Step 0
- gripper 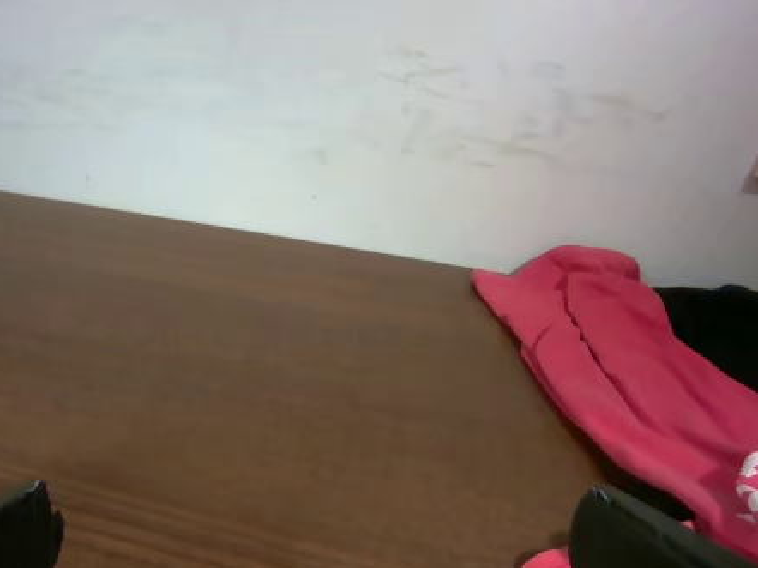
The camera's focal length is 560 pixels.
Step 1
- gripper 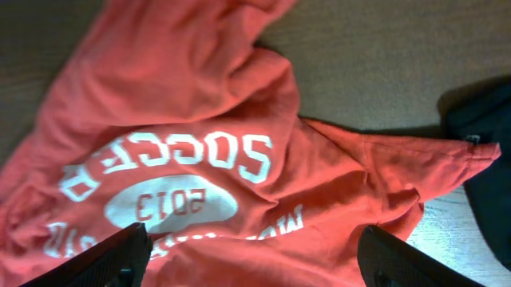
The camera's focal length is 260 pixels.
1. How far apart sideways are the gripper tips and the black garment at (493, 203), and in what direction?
Right: 22.6 centimeters
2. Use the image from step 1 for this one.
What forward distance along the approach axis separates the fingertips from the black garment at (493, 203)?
Around 12.6 centimeters
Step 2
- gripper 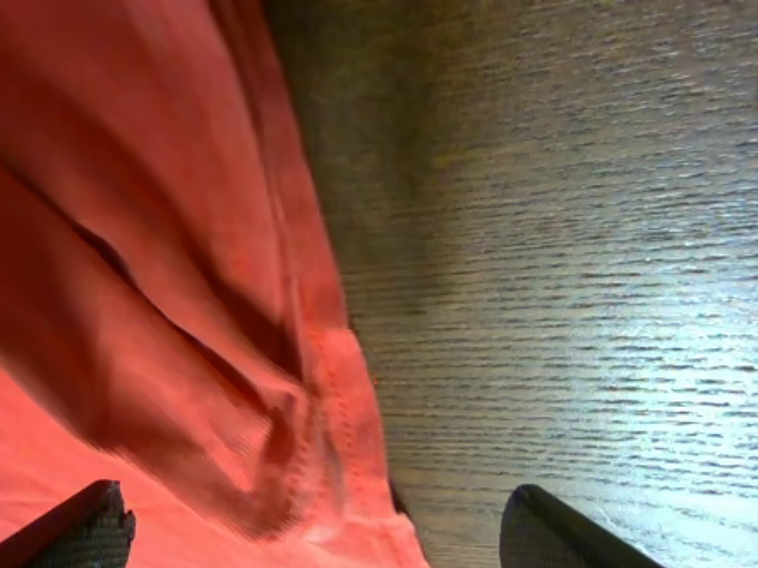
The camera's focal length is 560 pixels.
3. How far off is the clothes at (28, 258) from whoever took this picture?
Around 13.1 centimeters
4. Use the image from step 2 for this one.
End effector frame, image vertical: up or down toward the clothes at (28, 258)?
Up
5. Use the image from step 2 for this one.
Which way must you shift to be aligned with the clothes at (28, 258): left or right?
Left
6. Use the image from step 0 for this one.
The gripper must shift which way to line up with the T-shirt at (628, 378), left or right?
Right
